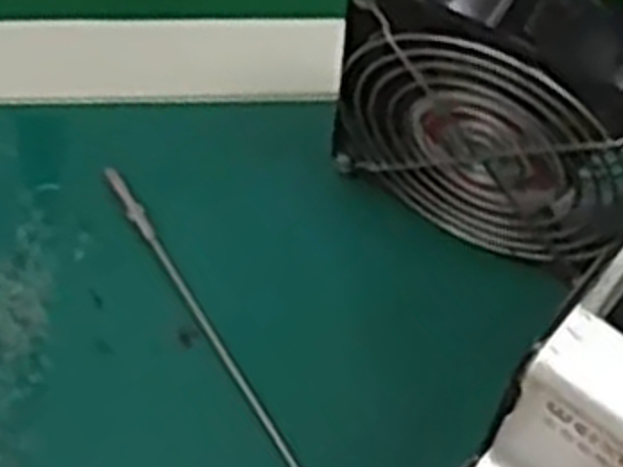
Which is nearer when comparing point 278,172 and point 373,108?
point 373,108

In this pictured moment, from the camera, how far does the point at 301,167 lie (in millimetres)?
513

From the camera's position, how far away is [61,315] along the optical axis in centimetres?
47.5

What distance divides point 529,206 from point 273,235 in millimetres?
104

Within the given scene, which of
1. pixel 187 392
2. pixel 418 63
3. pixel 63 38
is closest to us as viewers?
pixel 418 63

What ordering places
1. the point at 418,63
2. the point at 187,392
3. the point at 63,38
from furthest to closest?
the point at 63,38
the point at 187,392
the point at 418,63

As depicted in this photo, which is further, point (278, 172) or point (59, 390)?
point (278, 172)

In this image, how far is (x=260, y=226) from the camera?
1.650 ft

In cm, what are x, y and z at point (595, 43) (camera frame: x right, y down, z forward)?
(9.1, -6.1, 40.2)

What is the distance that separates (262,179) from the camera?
1.677 ft

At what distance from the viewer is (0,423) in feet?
1.499

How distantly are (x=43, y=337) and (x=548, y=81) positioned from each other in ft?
0.674

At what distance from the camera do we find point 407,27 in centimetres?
40.7

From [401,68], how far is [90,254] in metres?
0.143

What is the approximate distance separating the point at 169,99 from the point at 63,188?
0.191 ft

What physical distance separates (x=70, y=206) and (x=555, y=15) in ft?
0.671

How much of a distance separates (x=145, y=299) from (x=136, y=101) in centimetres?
9.0

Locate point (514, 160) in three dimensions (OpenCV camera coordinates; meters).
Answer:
(0.072, -0.026, 0.445)

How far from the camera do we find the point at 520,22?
1.310ft

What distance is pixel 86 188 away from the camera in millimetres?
502

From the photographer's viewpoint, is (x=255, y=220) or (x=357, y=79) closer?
(x=357, y=79)

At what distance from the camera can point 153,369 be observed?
471 millimetres

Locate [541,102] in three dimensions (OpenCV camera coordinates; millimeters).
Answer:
(75, -43, 411)
